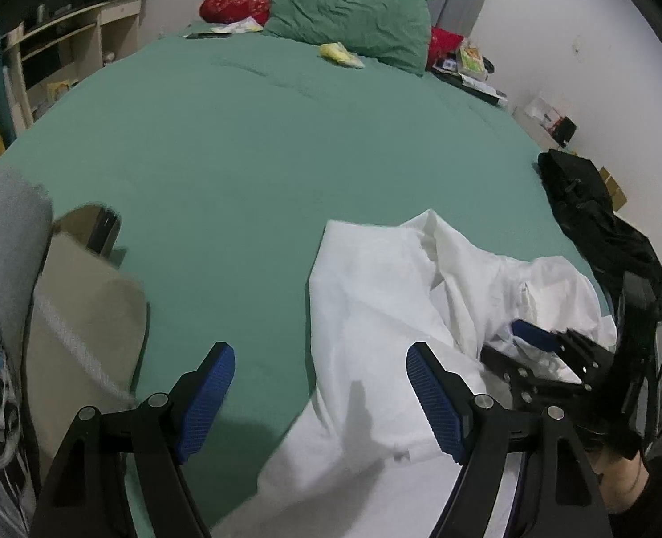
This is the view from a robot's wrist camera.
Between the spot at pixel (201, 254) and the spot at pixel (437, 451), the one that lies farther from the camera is the spot at pixel (201, 254).
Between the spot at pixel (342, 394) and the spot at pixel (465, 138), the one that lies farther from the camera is the spot at pixel (465, 138).
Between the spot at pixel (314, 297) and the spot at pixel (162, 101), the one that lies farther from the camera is the spot at pixel (162, 101).
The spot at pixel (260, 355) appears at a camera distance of 16.7 cm.
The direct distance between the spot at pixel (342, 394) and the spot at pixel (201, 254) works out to 14.3 cm.
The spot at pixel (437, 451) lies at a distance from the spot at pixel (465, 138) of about 57.3 cm.
